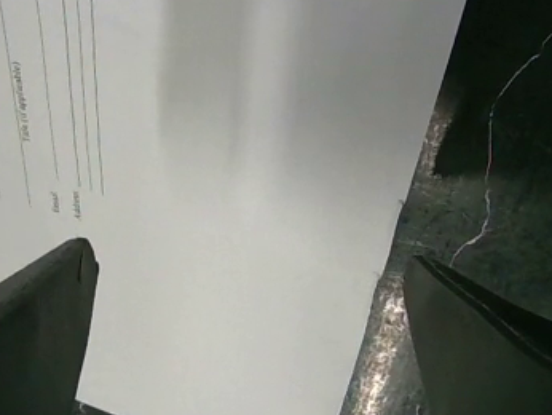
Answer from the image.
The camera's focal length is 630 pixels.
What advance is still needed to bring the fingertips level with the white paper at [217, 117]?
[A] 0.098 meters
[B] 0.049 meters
[B]

